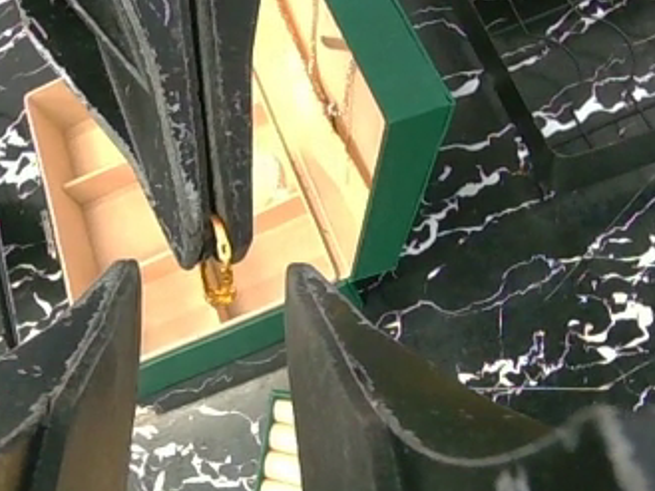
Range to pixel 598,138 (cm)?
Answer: 52.3 cm
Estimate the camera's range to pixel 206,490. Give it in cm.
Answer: 49.7 cm
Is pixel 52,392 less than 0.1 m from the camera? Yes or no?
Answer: yes
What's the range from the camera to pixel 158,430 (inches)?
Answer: 20.2 in
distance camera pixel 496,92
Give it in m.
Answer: 0.544 m
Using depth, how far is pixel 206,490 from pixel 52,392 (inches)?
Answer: 17.3 in
